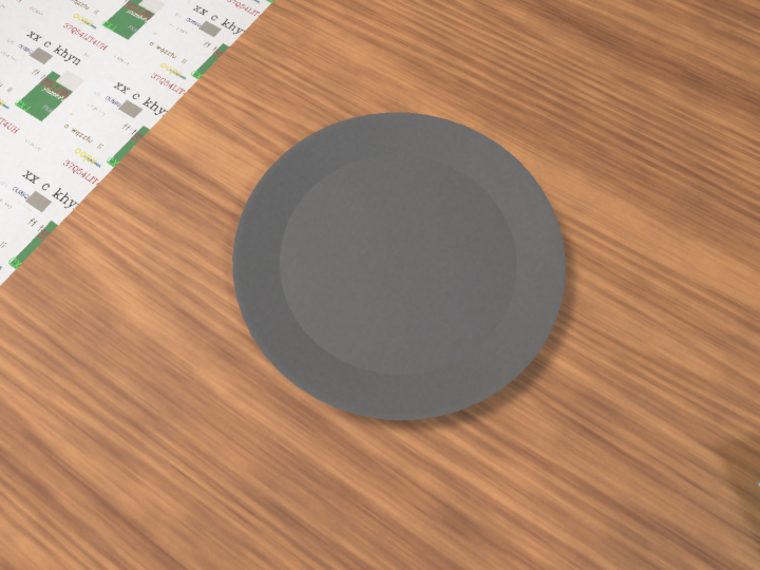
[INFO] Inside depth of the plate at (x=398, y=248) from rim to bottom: 1.4 cm
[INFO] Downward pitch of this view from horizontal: 70 degrees
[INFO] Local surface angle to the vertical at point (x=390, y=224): 90 degrees
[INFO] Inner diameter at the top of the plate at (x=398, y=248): 26.4 cm
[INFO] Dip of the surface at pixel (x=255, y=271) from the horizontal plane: 22 degrees
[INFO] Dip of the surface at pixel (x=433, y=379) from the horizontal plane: 22 degrees
